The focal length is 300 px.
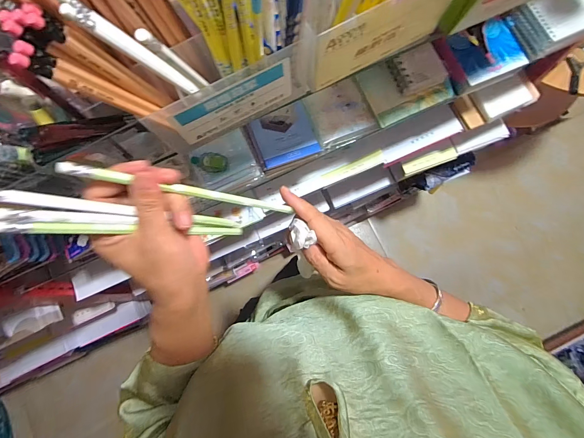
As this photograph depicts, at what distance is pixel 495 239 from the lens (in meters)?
1.44

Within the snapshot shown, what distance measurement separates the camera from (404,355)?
270 mm

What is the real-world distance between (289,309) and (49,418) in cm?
154.5

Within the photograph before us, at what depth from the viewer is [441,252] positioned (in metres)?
1.45

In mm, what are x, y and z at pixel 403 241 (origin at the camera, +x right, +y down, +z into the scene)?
(528, 107, 1438)

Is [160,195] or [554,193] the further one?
[554,193]

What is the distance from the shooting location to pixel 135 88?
9.93 inches

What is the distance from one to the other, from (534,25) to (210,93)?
573 mm

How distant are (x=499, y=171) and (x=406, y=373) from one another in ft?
4.79

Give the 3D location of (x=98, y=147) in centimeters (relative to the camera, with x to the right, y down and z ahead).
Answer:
(-20.0, -7.3, 31.3)

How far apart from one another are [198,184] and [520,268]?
1550mm

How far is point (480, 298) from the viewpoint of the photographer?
4.596 feet

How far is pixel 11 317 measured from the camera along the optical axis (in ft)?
2.13

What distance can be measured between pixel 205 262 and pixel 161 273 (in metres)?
0.05

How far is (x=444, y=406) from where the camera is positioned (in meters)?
0.23

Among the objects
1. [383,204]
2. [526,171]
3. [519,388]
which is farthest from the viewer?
[526,171]

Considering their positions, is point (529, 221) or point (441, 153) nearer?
point (441, 153)

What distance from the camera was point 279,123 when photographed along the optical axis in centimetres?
52.6

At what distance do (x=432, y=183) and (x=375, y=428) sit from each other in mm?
859

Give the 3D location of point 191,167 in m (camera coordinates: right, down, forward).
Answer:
(-0.158, -0.081, 0.479)

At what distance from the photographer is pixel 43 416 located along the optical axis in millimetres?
1291

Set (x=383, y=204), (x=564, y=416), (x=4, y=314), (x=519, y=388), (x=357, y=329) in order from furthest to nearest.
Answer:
(x=383, y=204) → (x=4, y=314) → (x=357, y=329) → (x=519, y=388) → (x=564, y=416)

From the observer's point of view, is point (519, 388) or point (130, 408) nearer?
point (519, 388)
